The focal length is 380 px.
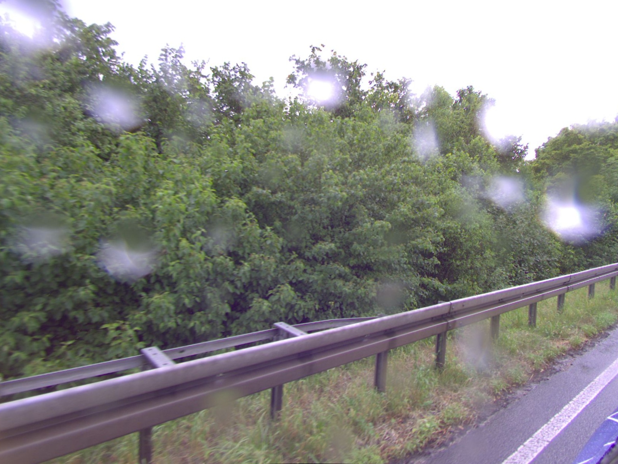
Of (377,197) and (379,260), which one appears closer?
(379,260)

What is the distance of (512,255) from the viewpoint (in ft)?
32.2

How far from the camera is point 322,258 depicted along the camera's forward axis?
5441mm

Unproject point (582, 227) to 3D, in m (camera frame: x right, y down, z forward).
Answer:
(9.63, -0.14, 13.43)

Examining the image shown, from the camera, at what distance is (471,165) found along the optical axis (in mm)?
11800

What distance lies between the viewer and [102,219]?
3973mm

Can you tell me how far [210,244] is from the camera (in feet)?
13.1

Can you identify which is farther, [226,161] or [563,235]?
[563,235]

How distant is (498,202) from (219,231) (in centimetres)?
990

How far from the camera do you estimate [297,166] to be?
4778 mm

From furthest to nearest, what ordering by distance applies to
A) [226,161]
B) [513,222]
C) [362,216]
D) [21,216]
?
[513,222] → [362,216] → [226,161] → [21,216]

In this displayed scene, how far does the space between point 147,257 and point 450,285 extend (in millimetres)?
5356

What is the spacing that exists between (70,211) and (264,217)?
8.12ft

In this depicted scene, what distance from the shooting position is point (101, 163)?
467 centimetres

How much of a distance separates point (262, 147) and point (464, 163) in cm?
793

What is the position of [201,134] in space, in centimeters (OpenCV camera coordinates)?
(-202, -176, 720)

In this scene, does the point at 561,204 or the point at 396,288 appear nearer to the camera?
the point at 396,288

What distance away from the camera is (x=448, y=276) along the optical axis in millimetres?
8558

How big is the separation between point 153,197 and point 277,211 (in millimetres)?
1646

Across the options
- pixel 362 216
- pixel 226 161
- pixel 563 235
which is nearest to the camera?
pixel 226 161

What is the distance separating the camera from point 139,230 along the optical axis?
12.3 ft

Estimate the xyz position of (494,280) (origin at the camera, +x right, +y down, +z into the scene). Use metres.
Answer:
(4.35, 1.09, 8.96)

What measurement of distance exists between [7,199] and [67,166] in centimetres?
124
